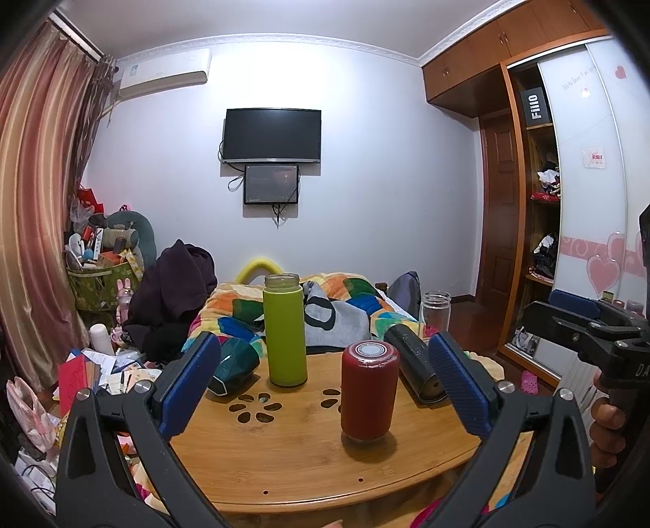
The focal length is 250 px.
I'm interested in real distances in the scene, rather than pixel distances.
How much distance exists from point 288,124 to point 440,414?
1.918 m

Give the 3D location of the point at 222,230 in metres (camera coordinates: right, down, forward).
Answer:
(-0.780, -0.242, 1.770)

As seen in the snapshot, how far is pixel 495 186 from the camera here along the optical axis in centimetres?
202.0

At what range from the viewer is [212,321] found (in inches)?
30.55

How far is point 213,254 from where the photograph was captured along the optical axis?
5.873 ft

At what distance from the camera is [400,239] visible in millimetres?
2125

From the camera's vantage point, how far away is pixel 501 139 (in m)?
1.810

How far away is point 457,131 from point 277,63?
1.868 meters

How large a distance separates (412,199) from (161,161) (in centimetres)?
214.1

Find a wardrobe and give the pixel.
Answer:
(540, 203)

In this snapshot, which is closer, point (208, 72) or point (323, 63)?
point (208, 72)

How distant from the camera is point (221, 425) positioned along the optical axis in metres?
0.264

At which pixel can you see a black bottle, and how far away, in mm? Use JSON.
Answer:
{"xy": [414, 368], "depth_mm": 336}

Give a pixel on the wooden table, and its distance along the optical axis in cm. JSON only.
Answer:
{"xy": [293, 459], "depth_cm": 21.7}

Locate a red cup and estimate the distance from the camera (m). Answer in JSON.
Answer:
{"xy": [369, 392], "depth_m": 0.220}

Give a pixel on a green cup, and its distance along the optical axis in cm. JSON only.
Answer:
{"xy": [284, 330], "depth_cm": 36.1}

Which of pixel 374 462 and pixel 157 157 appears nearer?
pixel 374 462

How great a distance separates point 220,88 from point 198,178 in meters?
0.789

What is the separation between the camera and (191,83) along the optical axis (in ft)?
4.753

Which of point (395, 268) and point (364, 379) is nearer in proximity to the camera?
point (364, 379)

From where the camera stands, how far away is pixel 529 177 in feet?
3.678

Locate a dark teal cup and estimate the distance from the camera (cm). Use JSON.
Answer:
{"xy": [235, 366], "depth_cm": 34.2}

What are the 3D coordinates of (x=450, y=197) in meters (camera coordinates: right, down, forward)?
(1.231, -0.642, 2.183)
